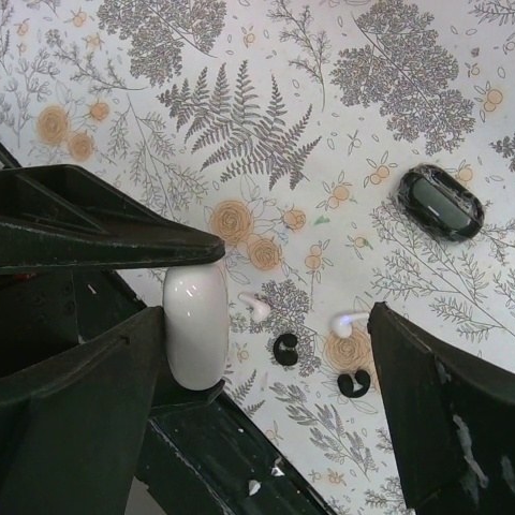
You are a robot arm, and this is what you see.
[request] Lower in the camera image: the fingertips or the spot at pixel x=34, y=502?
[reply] The spot at pixel x=34, y=502
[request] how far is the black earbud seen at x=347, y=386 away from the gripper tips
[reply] 0.216 meters
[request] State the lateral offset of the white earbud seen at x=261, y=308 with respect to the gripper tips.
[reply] Left: 0.008 meters
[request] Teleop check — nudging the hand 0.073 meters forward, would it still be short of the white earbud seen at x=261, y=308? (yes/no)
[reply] Yes
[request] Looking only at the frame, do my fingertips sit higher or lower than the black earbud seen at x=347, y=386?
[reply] Higher
